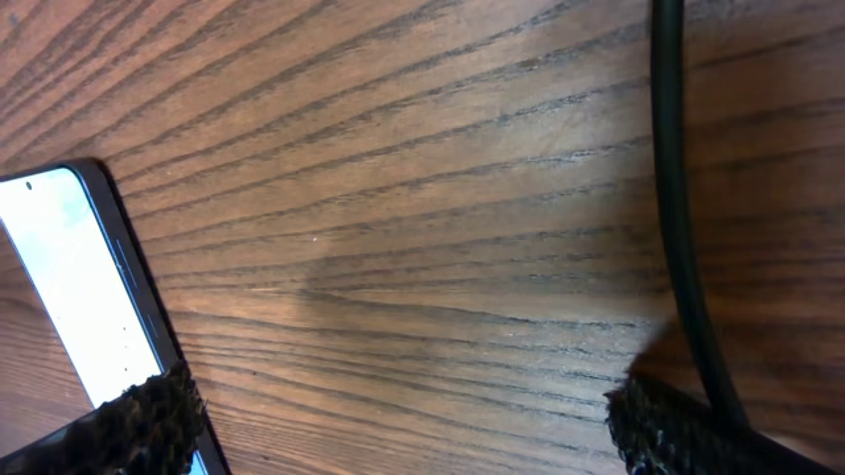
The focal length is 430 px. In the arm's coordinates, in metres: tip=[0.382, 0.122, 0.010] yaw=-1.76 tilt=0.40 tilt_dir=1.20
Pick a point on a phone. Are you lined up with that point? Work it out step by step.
Phone: pixel (62, 217)
Going straight down, the gripper lands at: (450, 338)
Gap right in the image: about -0.151 m
Gap up in the image: about 0.017 m
Image right, in the arm's axes = (cos(yaw), sin(yaw)) = (cos(-1.76), sin(-1.76)) = (-0.188, -0.982)
Image up, in the arm's axes = (-sin(yaw), cos(yaw)) = (0.982, -0.188)
Move = gap right * image right + gap up * image up = -0.151 * (-0.188, -0.982) + 0.017 * (0.982, -0.188) = (0.045, 0.145) m
New position = tip + move = (0.382, 0.122) + (0.045, 0.145) = (0.427, 0.267) m
Distance to move = sqrt(0.045^2 + 0.145^2) = 0.152 m
Lined up (within 0.02 m)? 0.152 >= 0.02, so no
